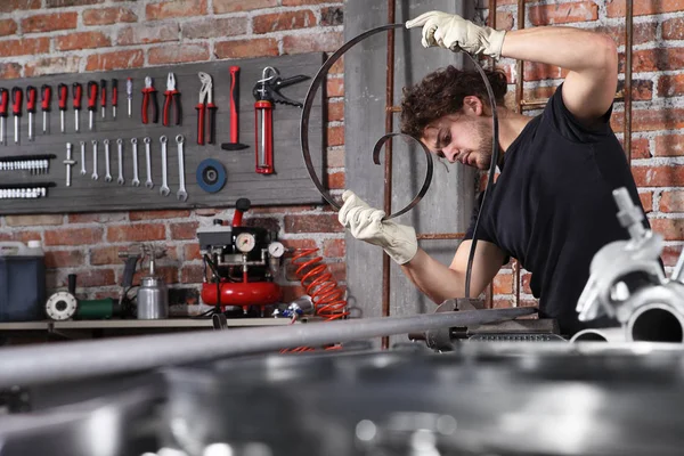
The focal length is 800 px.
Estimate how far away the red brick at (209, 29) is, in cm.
294.3
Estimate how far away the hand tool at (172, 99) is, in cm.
293.6
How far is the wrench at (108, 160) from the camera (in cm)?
303.5
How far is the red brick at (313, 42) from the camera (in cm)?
280.7
